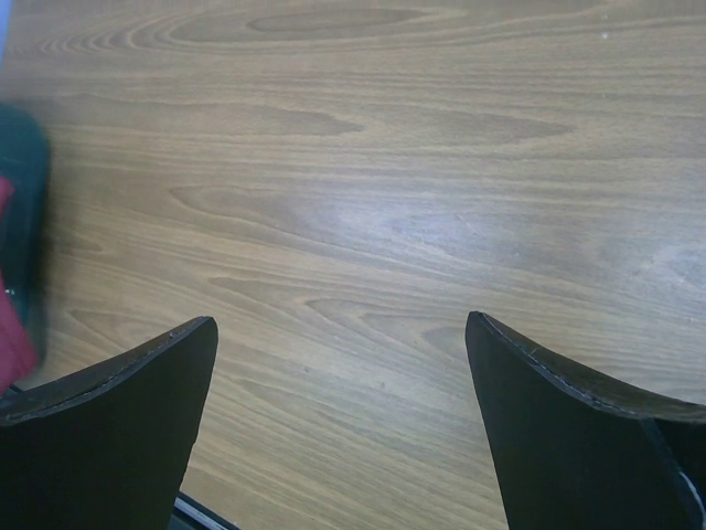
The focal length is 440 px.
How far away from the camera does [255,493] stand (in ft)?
1.077

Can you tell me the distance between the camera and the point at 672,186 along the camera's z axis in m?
0.223

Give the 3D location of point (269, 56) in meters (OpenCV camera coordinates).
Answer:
(-0.069, -0.170, 0.348)

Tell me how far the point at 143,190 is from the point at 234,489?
275mm

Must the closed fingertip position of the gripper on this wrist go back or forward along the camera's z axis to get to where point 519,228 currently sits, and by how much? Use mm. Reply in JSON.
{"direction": "forward", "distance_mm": 106}

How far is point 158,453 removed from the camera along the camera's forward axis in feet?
0.345

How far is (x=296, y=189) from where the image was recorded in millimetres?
328

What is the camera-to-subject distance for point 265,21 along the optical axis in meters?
0.352

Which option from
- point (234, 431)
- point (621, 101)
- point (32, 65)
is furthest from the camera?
point (32, 65)

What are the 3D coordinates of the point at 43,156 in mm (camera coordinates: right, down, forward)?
(-344, -123, 476)

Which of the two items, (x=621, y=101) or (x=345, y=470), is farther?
(x=345, y=470)

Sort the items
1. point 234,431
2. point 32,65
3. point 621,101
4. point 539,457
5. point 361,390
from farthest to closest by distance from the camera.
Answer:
point 32,65
point 234,431
point 361,390
point 621,101
point 539,457

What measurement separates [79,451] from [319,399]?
0.241m

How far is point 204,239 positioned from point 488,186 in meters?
0.233

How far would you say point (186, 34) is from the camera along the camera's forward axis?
394 mm

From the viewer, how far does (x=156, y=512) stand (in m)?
0.104

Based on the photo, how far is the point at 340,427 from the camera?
0.983 feet

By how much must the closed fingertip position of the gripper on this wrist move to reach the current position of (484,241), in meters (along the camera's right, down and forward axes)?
(0.084, -0.035, 0.114)

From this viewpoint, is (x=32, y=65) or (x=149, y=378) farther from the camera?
(x=32, y=65)

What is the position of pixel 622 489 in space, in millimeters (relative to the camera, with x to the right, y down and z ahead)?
(39, 32, 63)

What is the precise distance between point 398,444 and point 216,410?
0.513 feet

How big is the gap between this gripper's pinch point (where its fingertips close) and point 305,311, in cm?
17.3

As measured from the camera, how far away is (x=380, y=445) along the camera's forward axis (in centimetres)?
28.6

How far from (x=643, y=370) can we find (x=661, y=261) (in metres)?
0.057

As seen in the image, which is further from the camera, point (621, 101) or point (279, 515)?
point (279, 515)

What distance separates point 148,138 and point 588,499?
44.1 cm

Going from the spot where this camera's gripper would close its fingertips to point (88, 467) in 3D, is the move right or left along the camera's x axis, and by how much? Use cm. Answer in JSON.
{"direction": "left", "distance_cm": 4.3}
